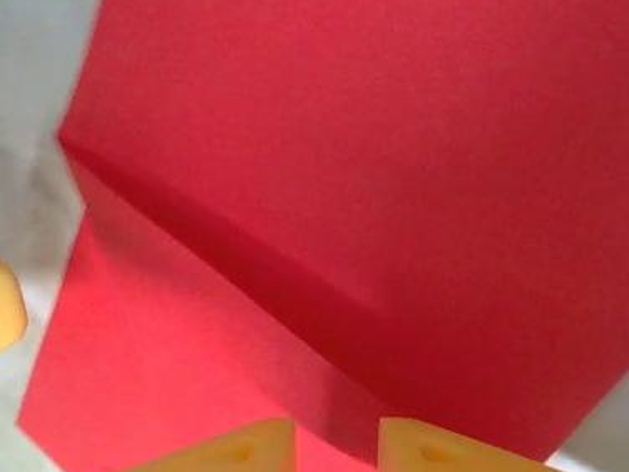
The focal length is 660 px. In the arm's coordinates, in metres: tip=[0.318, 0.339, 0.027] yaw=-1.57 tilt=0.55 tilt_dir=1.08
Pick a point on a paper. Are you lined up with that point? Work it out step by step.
Paper: at (469, 91)
Spot straight below the gripper: (385, 399)
Error right in the image ≈ 0.013 m
Error up in the image ≈ 0.050 m
Image right, in the arm's axes = (cos(yaw), sin(yaw)) = (cos(-1.57), sin(-1.57)) = (0.001, -1.000)
Image up, in the arm's axes = (-sin(yaw), cos(yaw)) = (1.000, 0.001)
Move = error right × image right + error up × image up = 0.013 × (0.001, -1.000) + 0.050 × (1.000, 0.001) = (0.050, -0.013) m
Target = tip + move = (0.318, 0.339) + (0.050, -0.013) = (0.368, 0.326) m
Distance to move = √(0.050² + (-0.013)²) = 0.052 m
Lined up (within 0.02 m)? 0.052 ≥ 0.02, so no
